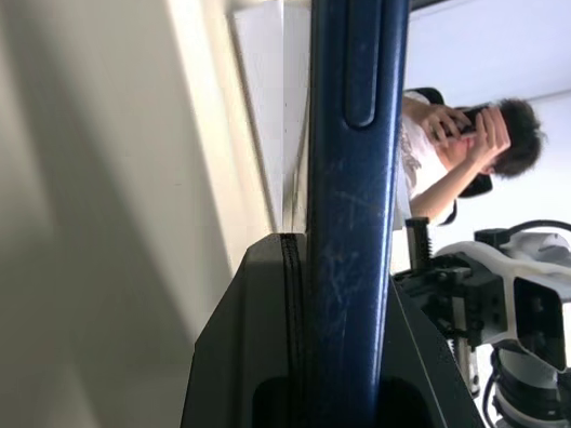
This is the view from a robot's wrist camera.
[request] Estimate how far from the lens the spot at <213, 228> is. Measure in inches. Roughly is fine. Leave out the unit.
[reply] 6
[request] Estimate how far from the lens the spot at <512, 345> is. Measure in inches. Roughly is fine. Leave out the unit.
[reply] 10
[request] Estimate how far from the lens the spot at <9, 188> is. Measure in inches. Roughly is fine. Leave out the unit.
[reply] 3
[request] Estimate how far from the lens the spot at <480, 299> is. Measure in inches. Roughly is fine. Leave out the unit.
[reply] 9
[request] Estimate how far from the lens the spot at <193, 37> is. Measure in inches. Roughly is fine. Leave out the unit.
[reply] 6
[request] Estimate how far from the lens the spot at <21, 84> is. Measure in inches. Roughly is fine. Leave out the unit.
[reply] 4
